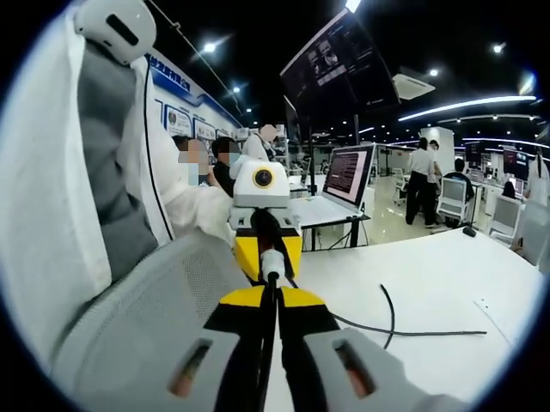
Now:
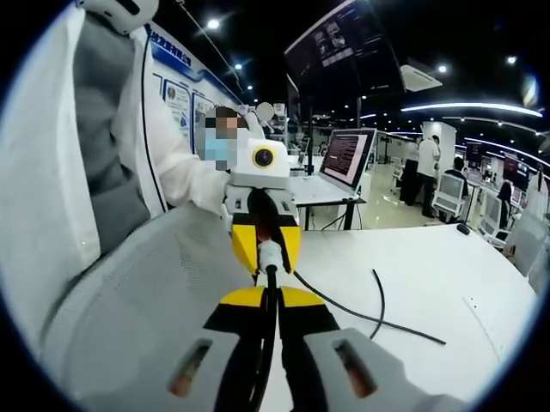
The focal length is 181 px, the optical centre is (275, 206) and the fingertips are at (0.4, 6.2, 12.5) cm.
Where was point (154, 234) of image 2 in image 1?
[162, 261]
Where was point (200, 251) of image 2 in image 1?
[207, 274]
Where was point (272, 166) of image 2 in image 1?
[272, 185]
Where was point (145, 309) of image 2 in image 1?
[154, 331]
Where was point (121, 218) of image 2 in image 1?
[130, 246]
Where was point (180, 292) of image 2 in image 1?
[188, 315]
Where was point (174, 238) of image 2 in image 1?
[182, 263]
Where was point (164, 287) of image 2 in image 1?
[173, 311]
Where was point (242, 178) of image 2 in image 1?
[245, 199]
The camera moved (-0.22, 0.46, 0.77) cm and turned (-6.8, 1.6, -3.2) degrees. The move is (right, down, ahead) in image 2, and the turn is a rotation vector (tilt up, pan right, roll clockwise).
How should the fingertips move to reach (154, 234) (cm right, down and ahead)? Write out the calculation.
Same point in image 1: (162, 261)
Lens distortion: too large to triangulate
Depth ≈ 21.4 cm
Right of the camera ≈ -17.2 cm
Down from the camera ≈ 4.0 cm
Offset = (right, down, depth) − fingertips = (-17.2, 4.0, 21.4) − (0.4, 6.2, 12.5) = (-17.6, -2.2, 8.9) cm
If I closed now, would that point be between the fingertips? no
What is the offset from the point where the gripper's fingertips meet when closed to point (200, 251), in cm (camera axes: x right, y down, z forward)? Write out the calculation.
Same point in image 1: (207, 274)
Lens distortion: small
Corrected for the turn = (207, 274) rotated by (6.8, -1.6, 3.2) degrees = (201, 247)
Disparity in y = 247 − 251 = -4 px, too small to triangulate
Depth ≈ 29.6 cm
Right of the camera ≈ -13.2 cm
Down from the camera ≈ 7.8 cm
Offset = (right, down, depth) − fingertips = (-13.2, 7.8, 29.6) − (0.4, 6.2, 12.5) = (-13.6, 1.6, 17.1) cm
If I closed now, would that point be between the fingertips? no
